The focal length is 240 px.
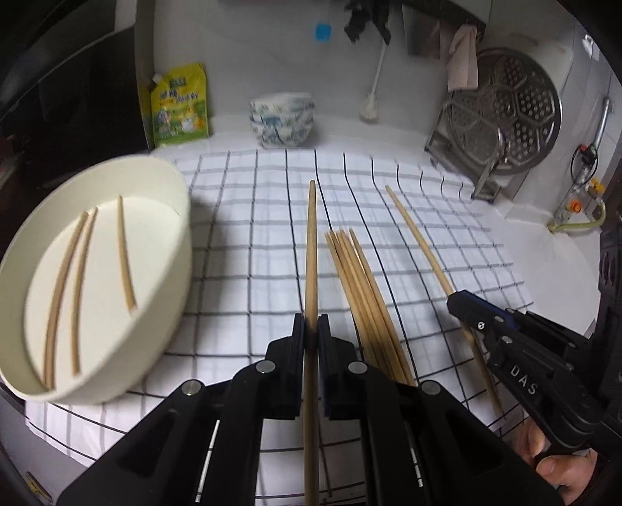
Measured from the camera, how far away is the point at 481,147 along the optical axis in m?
0.362

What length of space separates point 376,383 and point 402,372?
0.451ft

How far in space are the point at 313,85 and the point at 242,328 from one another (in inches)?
18.94

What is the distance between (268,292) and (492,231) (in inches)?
15.86

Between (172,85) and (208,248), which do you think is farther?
(172,85)

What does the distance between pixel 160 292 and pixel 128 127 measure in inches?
17.35

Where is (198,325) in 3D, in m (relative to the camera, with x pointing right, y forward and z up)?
(-0.099, 0.187, -0.056)

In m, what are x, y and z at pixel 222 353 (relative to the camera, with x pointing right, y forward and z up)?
(-0.072, 0.175, -0.075)

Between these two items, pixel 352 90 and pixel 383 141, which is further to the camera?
pixel 383 141

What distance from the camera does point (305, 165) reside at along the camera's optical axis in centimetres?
35.5

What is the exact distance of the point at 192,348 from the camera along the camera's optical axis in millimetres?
173

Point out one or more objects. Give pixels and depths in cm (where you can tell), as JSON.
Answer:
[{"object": "cream tray", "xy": [171, 273], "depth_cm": 13.6}, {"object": "checked cloth", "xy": [241, 218], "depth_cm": 27.5}, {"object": "yellow-green pouch", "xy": [181, 105], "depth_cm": 36.0}, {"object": "rack", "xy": [505, 113]}]

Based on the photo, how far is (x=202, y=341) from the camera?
0.178 m

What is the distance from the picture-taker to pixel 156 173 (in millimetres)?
219

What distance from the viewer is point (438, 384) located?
0.064m

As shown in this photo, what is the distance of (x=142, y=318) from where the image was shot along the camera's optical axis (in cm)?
11.0

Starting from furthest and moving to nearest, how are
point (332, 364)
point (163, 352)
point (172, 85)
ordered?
point (172, 85), point (163, 352), point (332, 364)

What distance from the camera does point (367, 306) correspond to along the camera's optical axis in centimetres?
21.8
